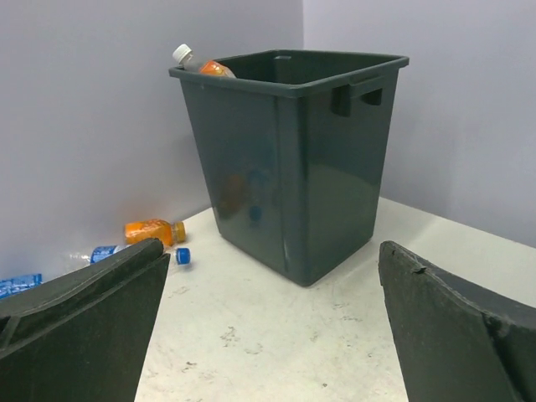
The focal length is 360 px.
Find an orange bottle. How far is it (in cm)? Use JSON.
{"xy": [155, 228], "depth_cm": 71.9}
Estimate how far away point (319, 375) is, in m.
0.475
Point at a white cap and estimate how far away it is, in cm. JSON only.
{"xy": [182, 50], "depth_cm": 58.4}
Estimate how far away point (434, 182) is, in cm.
83.4
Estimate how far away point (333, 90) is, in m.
0.465
